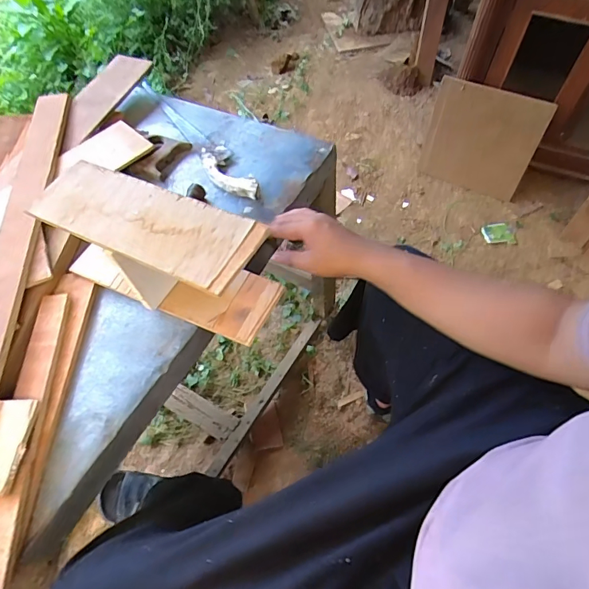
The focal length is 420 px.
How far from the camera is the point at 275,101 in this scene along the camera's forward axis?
1.643m

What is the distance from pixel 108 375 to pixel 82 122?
1.654 ft

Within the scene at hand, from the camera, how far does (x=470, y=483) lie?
16.09 inches

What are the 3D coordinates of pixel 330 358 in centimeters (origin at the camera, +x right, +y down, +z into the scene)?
(9.9, 17.7, 117.0)

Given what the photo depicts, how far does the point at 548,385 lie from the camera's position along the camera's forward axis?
0.505 meters

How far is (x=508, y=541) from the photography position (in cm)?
30.2

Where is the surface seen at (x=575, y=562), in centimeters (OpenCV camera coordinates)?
(16.4, 15.7, 24.7)

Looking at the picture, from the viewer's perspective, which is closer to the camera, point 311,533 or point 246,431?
point 311,533

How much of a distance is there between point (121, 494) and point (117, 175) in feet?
2.084

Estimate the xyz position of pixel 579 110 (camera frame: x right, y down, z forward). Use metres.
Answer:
(0.875, -0.564, 1.299)

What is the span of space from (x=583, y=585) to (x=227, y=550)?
1.001ft

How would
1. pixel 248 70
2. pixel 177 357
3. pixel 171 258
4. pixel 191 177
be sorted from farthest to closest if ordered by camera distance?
pixel 248 70, pixel 191 177, pixel 177 357, pixel 171 258

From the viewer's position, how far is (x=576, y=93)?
4.124ft

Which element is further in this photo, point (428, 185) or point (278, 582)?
point (428, 185)

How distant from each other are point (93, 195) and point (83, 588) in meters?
0.427

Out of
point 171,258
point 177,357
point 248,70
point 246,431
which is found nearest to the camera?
point 171,258

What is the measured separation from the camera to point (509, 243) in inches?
52.69

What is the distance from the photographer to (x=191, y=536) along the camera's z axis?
43.1 cm

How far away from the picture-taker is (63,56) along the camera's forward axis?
5.524 ft

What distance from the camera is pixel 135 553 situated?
0.432 metres

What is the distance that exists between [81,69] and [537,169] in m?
1.692

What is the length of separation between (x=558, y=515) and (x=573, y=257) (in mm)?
1262
